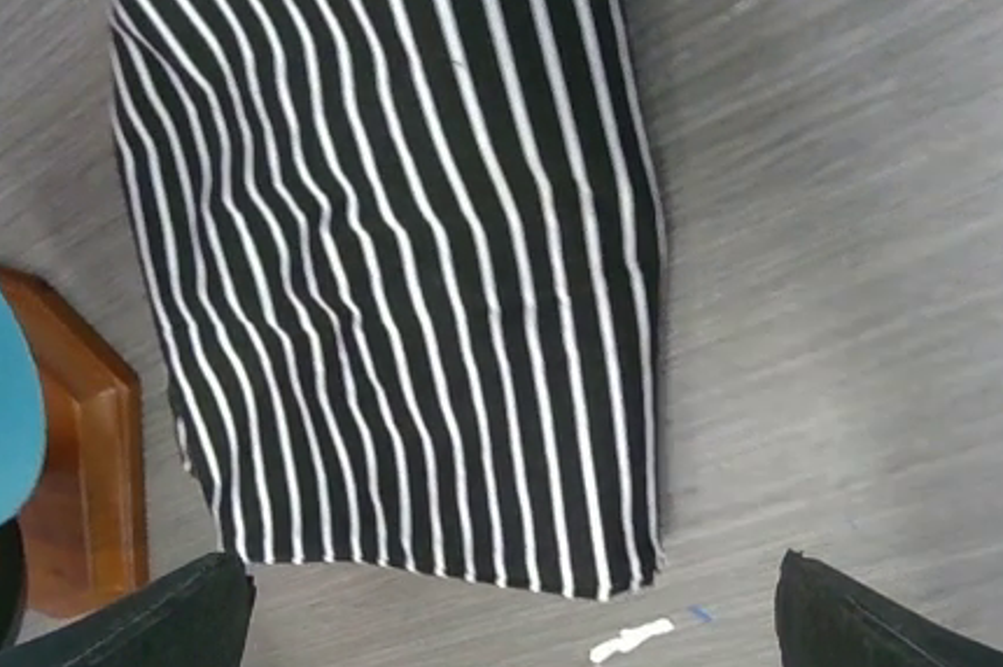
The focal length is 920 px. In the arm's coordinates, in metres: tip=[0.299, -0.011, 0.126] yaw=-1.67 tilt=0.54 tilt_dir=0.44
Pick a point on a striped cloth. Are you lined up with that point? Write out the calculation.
Striped cloth: pixel (397, 220)
Spot straight below the gripper: (630, 382)
Gap right in the picture ≈ -0.059 m
Gap up in the picture ≈ 0.040 m
Picture right, in the arm's axes = (cos(yaw), sin(yaw)) = (cos(-1.67), sin(-1.67)) = (-0.099, -0.995)
Picture up, in the arm's axes = (-sin(yaw), cos(yaw)) = (0.995, -0.099)
Move = gap right · picture right + gap up · picture up = -0.059 · (-0.099, -0.995) + 0.040 · (0.995, -0.099) = (0.046, 0.055) m
Goal = tip + move = (0.299, -0.011) + (0.046, 0.055) = (0.345, 0.044) m
Length of the move = √(0.046² + 0.055²) = 0.072 m
Lined up (within 0.02 m)? 0.072 ≥ 0.02, so no
